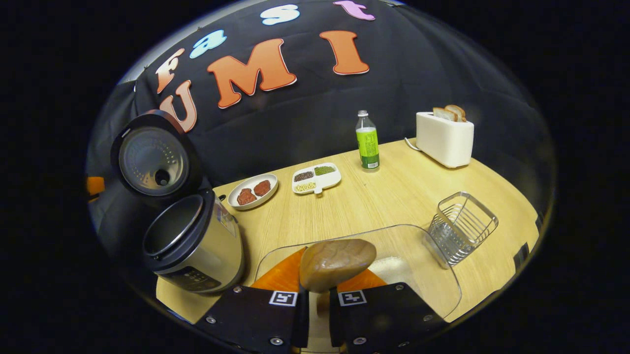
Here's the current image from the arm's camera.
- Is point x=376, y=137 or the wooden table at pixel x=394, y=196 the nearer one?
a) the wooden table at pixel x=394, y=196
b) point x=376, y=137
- a) the wooden table at pixel x=394, y=196
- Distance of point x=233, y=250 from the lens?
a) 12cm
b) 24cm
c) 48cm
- b) 24cm
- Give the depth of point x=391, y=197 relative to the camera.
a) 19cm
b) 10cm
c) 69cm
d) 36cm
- d) 36cm
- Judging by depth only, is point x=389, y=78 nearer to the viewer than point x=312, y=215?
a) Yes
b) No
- b) No
